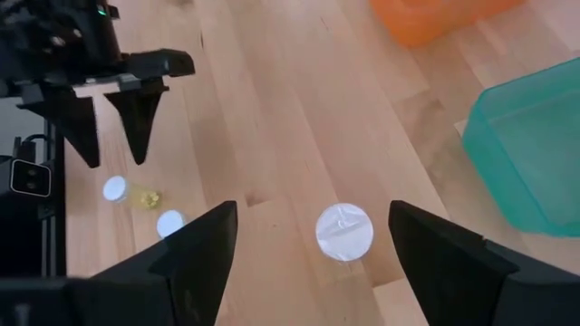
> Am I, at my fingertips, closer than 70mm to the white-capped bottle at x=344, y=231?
No.
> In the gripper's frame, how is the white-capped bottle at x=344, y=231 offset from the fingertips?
Right: 33mm, down: 78mm, forward: 104mm.
